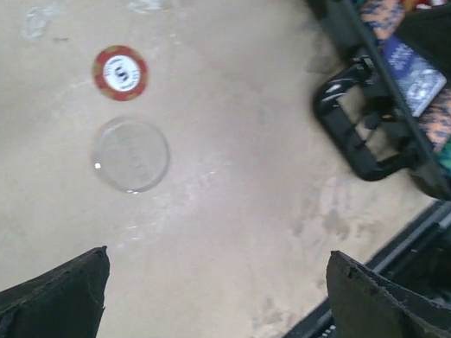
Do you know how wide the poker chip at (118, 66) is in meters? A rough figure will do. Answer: My estimate is 0.04 metres.
